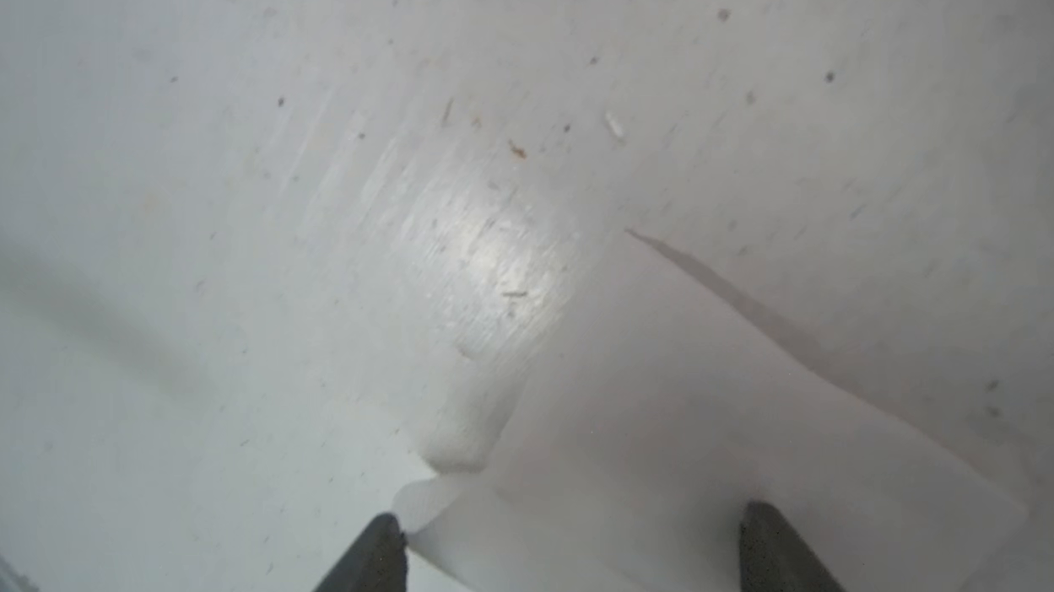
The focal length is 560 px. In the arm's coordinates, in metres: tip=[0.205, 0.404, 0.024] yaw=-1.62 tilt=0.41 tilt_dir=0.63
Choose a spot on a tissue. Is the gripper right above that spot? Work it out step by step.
Tissue: at (695, 480)
Spot straight below the gripper: (550, 506)
Offset right in the picture: about 0.025 m
Offset up in the picture: about 0.009 m
Picture right, in the arm's axes = (cos(yaw), sin(yaw)) = (cos(-1.62), sin(-1.62)) = (-0.049, -0.999)
Picture up, in the arm's axes = (-sin(yaw), cos(yaw)) = (0.999, -0.049)
Move = offset right * picture right + offset up * picture up = 0.025 * (-0.049, -0.999) + 0.009 * (0.999, -0.049) = (0.008, -0.025) m
New position = tip + move = (0.205, 0.404) + (0.008, -0.025) = (0.213, 0.379) m
Length of the move = sqrt(0.008^2 + (-0.025)^2) = 0.026 m
Lined up (within 0.02 m)? 0.026 >= 0.02, so no
